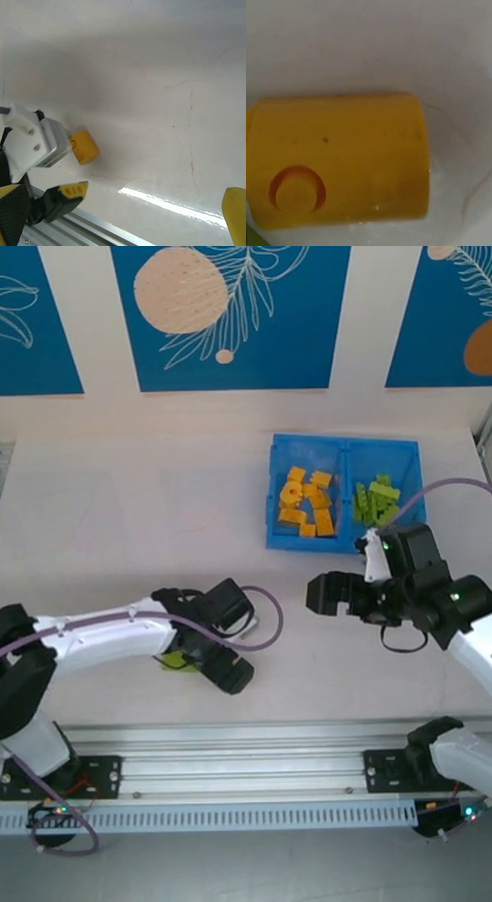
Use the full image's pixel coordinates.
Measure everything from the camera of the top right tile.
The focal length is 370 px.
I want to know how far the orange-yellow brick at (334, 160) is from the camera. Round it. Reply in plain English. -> From the viewpoint of this photo, the orange-yellow brick at (334, 160) is 9 centimeters away.
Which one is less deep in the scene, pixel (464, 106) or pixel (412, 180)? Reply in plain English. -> From the camera's viewpoint, the closer of pixel (464, 106) and pixel (412, 180) is pixel (412, 180).
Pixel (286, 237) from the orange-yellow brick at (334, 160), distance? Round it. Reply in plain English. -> Between pixel (286, 237) and the orange-yellow brick at (334, 160), the distance is 5 centimeters.
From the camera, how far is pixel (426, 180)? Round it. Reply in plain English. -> The camera is separated from pixel (426, 180) by 9 centimeters.
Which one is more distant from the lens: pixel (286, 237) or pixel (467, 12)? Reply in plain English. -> As for pixel (286, 237) and pixel (467, 12), the farther away is pixel (286, 237).
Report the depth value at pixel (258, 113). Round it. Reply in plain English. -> Looking through the camera, pixel (258, 113) is about 10 centimeters away.
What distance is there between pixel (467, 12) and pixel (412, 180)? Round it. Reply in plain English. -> Between pixel (467, 12) and pixel (412, 180), the distance is 5 centimeters.
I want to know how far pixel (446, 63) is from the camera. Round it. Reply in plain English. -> The range from the camera to pixel (446, 63) is 11 centimeters.
